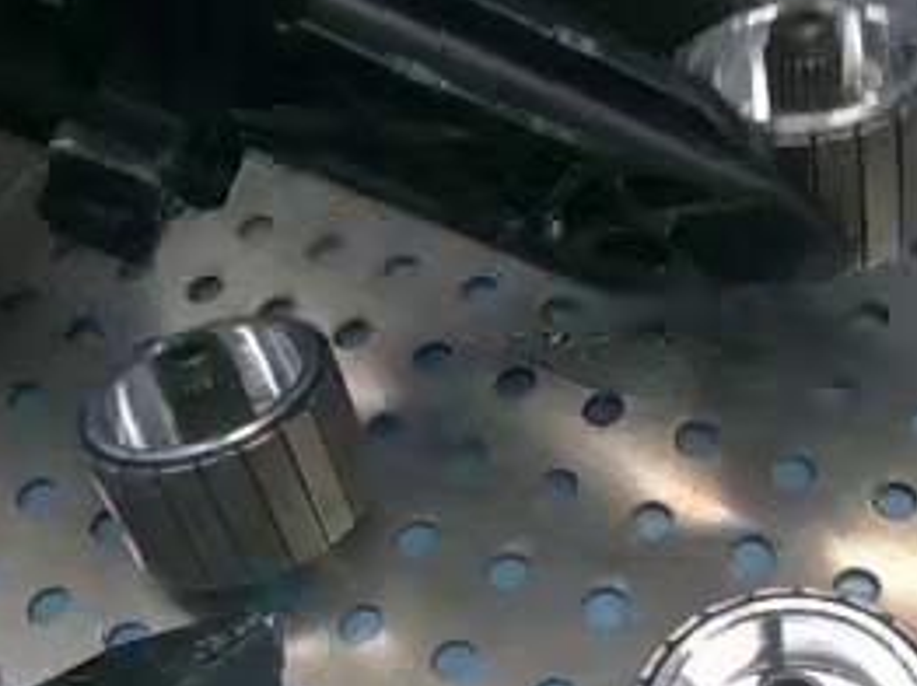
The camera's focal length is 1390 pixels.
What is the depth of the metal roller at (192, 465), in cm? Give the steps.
Real size ≈ 3.5 cm
Endpoints: (102, 496), (351, 413)
Size in the image = √((351 − 102)² + (496 − 413)²) = 262 px
Depth = focal length × real size ÷ size in the image = 1390 × 3.5 ÷ 262 = 18.6 cm
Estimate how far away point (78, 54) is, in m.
0.16
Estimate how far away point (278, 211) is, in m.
0.25
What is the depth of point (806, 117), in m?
0.19
